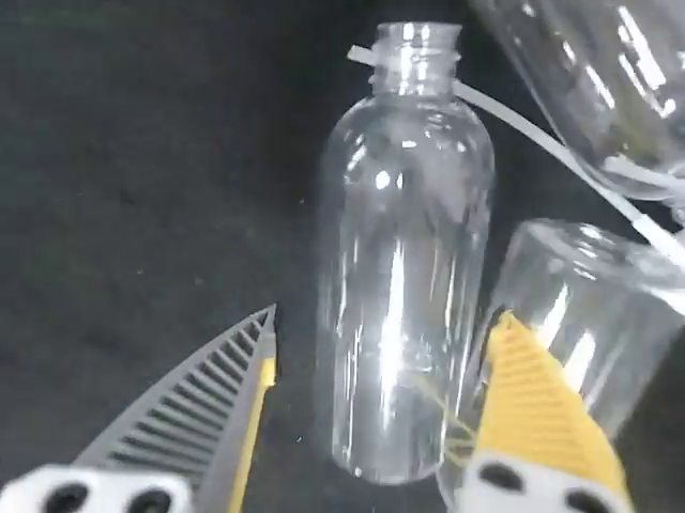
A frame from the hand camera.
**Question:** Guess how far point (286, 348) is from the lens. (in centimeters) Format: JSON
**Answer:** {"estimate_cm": 16.5}

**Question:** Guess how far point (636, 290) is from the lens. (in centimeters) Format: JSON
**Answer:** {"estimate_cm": 14.7}

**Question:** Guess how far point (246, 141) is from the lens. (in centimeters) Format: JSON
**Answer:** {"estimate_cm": 14.1}

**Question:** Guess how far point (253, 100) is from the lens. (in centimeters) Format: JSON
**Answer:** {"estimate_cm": 13.7}

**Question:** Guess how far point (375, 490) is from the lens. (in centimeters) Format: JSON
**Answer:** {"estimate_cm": 18.4}

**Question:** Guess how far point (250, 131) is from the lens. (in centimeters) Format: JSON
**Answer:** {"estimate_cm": 14.0}

